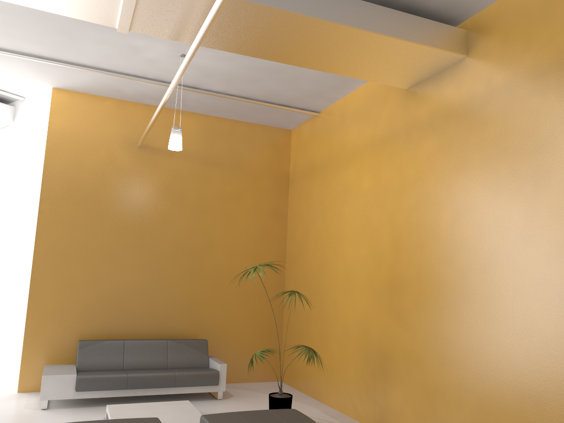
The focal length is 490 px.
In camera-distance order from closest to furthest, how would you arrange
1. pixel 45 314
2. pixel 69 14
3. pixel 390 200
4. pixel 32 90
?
pixel 69 14, pixel 390 200, pixel 45 314, pixel 32 90

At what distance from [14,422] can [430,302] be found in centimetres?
485

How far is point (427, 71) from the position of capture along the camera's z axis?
17.7 feet

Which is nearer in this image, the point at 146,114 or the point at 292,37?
the point at 292,37

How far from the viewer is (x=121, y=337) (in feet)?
24.6

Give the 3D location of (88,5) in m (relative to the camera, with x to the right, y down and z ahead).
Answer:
(-1.68, -1.79, 4.23)

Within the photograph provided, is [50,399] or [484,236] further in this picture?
[50,399]

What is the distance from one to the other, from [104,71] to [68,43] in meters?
0.77

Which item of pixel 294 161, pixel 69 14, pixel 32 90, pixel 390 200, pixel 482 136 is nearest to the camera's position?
pixel 69 14

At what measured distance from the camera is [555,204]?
3944mm

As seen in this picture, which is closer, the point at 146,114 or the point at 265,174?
the point at 146,114

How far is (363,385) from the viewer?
6.16m

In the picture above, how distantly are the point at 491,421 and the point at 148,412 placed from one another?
3.68 m

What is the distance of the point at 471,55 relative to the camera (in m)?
4.98

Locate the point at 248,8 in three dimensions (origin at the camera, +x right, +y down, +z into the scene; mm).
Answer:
(-292, -1747, 4204)

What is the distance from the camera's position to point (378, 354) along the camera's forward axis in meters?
5.93

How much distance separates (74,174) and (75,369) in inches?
113

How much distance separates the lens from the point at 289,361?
26.8 feet

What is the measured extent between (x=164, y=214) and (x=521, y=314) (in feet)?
18.2

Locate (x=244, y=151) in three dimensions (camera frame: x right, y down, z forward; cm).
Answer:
(-66, -107, 864)

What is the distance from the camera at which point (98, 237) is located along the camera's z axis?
24.7ft

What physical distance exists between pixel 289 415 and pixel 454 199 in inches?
107

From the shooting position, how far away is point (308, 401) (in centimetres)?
713
